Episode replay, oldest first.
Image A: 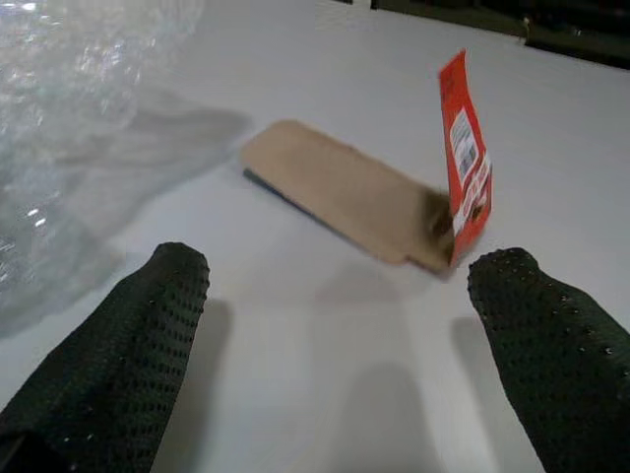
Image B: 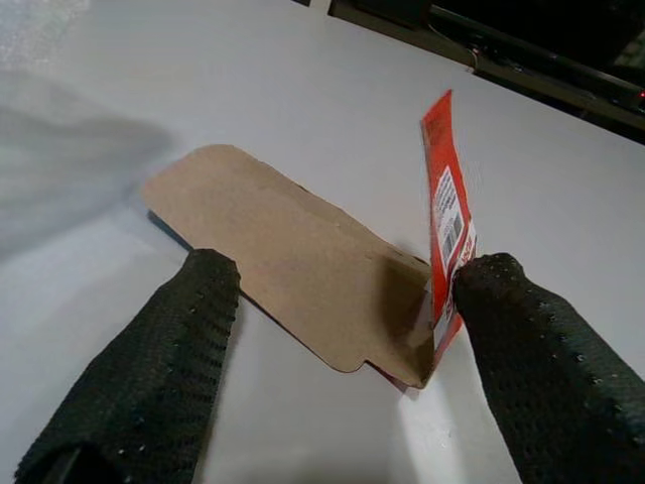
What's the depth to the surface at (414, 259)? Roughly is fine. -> 16 centimeters
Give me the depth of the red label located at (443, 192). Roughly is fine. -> 11 centimeters
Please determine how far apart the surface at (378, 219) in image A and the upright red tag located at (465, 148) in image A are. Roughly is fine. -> 4 centimeters
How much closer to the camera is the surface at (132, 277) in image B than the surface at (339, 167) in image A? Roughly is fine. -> 7 centimeters
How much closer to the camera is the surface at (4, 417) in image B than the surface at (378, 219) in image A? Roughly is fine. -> 9 centimeters
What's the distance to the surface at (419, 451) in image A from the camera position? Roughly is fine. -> 10 centimeters
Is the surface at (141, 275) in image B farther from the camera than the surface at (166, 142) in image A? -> No
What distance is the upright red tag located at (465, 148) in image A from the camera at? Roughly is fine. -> 14 centimeters
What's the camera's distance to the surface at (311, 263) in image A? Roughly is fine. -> 14 centimeters
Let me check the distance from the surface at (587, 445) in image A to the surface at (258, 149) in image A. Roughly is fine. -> 16 centimeters
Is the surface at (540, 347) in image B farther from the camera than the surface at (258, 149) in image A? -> No
